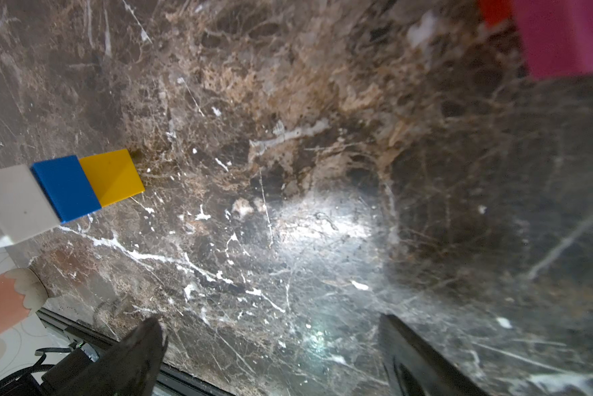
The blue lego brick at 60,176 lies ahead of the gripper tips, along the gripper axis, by 49 millimeters.
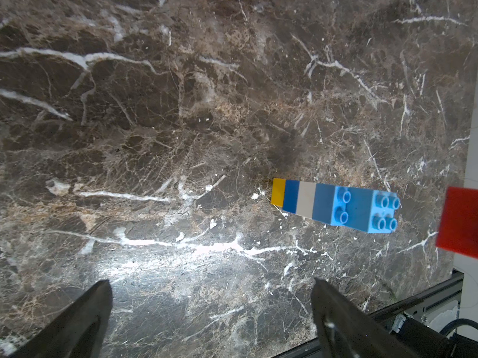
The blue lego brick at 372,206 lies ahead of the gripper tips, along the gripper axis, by 67 millimeters.
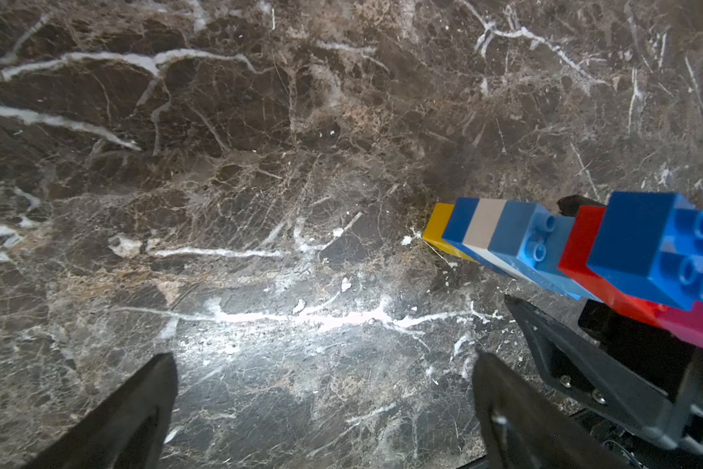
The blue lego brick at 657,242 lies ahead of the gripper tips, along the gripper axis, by 26 millimeters.
